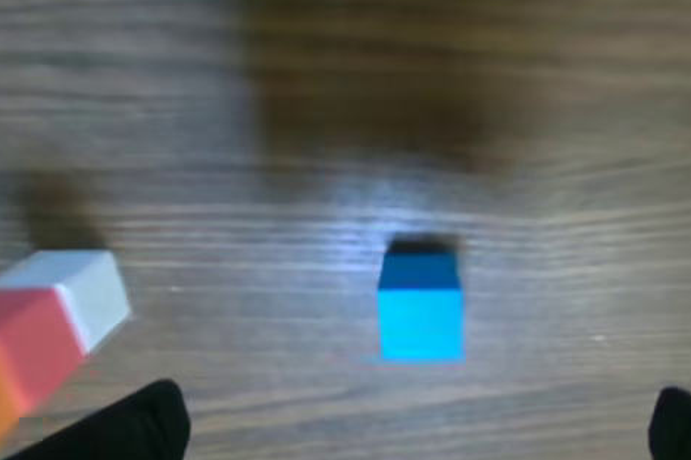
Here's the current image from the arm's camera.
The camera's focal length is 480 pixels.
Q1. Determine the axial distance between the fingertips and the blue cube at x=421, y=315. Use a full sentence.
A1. The forward distance from the fingertips along the gripper's axis to the blue cube at x=421, y=315 is 2.0 inches.

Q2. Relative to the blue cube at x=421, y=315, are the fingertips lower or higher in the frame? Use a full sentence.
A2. In the frame, the fingertips appear lower than the blue cube at x=421, y=315.

